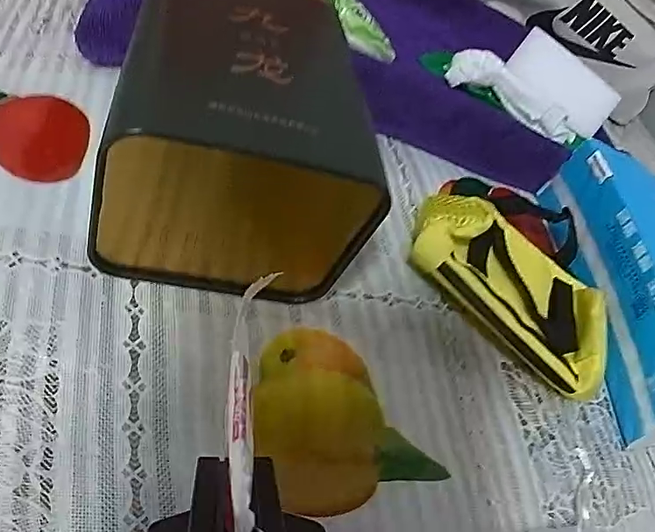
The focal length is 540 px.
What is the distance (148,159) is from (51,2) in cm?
19.6

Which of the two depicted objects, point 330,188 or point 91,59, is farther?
point 91,59

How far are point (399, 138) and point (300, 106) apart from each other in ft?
0.455

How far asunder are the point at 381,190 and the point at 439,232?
0.207 feet

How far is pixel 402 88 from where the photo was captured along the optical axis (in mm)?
258

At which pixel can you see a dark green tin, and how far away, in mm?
(239, 141), 132 mm

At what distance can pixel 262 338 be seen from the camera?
17.5 centimetres

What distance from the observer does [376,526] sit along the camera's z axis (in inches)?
5.94

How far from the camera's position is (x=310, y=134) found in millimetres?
144

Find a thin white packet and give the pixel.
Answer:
(243, 393)

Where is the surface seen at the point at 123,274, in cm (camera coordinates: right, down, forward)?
(-6.5, 0.2, 16.5)

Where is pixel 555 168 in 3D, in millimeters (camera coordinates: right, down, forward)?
(138, -61, 301)

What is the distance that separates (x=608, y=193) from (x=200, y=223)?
0.716 ft

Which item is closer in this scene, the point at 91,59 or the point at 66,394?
the point at 66,394

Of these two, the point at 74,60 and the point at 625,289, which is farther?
the point at 625,289

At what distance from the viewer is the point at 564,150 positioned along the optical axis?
295 mm

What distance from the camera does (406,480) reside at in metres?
0.165

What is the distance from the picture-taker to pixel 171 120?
0.418 feet

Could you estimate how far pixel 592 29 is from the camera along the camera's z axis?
437 millimetres
